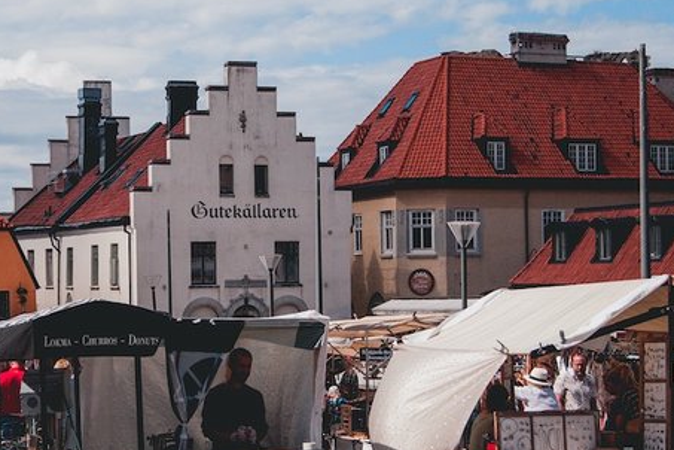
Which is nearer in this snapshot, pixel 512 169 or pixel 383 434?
pixel 383 434

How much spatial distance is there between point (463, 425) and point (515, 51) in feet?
181

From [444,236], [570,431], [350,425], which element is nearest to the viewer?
[570,431]

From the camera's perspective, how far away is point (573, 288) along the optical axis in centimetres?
1703

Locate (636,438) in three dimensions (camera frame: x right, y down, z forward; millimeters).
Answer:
(2746, 1965, 15756)

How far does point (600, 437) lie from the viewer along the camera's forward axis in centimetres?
1568

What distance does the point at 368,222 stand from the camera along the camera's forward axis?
222ft

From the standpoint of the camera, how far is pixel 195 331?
625 inches

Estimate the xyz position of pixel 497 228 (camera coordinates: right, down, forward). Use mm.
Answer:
(6052, 144, 64467)

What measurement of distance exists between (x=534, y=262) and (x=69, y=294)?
22.7m

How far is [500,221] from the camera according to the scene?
2541 inches

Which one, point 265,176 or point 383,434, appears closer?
point 383,434

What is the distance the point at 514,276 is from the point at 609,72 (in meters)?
11.5

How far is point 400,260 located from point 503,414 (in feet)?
163

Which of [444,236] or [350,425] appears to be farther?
[444,236]

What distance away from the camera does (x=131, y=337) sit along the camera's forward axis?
49.0 feet

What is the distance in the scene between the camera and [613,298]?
1532cm

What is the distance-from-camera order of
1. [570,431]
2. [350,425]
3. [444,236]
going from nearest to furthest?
[570,431]
[350,425]
[444,236]

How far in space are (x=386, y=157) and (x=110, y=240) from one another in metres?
11.4

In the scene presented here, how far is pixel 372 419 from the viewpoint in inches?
664

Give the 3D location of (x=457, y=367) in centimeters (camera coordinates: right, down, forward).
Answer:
(111, 132, 1575)

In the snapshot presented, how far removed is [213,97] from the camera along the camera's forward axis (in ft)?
214

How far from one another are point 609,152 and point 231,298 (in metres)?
15.8
